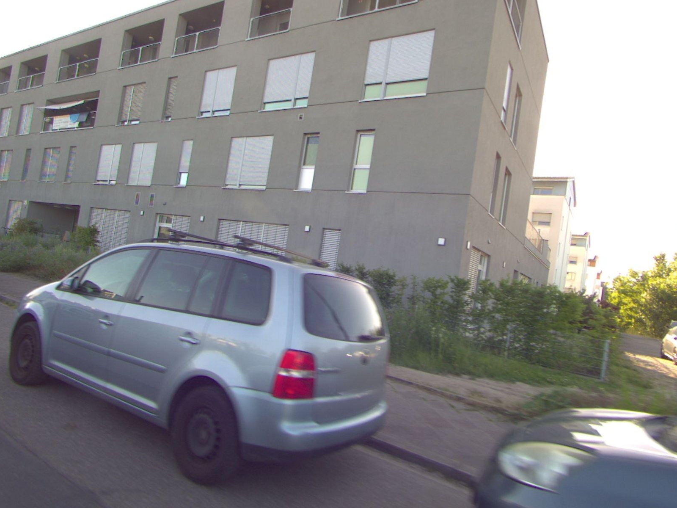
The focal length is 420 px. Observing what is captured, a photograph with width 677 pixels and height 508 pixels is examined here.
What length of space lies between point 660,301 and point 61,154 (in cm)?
5044

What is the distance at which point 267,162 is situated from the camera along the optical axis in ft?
64.0

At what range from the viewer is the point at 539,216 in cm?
4347

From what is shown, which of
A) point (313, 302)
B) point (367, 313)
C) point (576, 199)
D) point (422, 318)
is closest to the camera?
point (313, 302)

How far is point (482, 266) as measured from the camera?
57.2 ft

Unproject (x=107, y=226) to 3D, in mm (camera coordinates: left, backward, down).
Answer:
(14176, -26197, -1604)

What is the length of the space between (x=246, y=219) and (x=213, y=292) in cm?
1706

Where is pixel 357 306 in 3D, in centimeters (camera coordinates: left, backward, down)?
(-16, -345, 42)

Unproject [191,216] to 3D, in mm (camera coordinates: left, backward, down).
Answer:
(7517, -21775, -1821)

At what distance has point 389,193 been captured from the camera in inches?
621

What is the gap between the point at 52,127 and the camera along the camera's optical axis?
31.6m

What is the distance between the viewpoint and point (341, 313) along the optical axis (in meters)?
3.17

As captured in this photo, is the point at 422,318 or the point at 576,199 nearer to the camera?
the point at 422,318

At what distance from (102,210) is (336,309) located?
2802cm

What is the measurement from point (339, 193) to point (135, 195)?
1425cm

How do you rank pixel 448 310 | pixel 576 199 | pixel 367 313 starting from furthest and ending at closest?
1. pixel 576 199
2. pixel 448 310
3. pixel 367 313

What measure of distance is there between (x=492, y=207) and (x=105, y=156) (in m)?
23.8

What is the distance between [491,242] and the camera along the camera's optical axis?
1714 cm

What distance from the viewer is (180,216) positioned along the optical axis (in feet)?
73.8

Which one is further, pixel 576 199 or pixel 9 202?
pixel 576 199

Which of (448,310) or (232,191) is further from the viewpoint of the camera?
(232,191)

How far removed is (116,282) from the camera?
12.9ft

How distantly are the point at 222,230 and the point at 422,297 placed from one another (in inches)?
476
